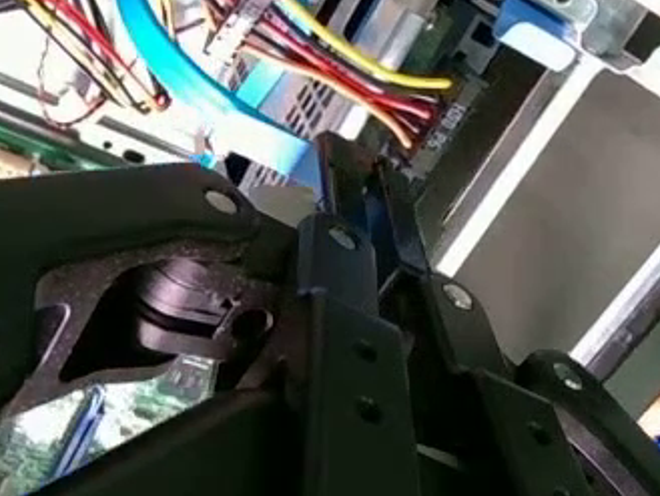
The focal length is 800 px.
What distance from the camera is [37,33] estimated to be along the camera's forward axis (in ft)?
0.95

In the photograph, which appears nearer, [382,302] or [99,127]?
[382,302]

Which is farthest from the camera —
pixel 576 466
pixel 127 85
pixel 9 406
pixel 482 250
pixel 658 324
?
pixel 482 250

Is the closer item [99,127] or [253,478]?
[253,478]

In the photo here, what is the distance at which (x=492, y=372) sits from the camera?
11.4cm

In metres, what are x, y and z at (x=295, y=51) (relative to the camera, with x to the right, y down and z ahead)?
(-0.007, -0.040, 0.160)

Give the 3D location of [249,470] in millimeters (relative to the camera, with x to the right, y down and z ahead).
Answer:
(-8, 22, 80)

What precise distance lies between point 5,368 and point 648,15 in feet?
0.52

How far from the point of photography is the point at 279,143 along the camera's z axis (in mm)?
158

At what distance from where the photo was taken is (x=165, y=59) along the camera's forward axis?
0.490ft

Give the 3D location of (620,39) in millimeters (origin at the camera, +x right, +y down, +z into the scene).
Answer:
(65, -47, 179)

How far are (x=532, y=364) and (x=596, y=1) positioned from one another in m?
0.09

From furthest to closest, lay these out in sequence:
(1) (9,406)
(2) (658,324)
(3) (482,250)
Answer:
(3) (482,250) > (2) (658,324) > (1) (9,406)

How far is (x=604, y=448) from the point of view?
0.365 ft

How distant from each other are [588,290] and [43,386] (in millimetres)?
183

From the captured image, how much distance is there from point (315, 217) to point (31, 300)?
0.182 feet

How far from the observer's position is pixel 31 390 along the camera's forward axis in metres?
0.09

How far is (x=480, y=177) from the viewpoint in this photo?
19.5cm

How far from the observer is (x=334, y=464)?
7.5 centimetres

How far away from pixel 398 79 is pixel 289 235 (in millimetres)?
57

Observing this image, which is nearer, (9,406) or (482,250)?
(9,406)

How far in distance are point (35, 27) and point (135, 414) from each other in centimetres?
18.7

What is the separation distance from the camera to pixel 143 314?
10.7 centimetres
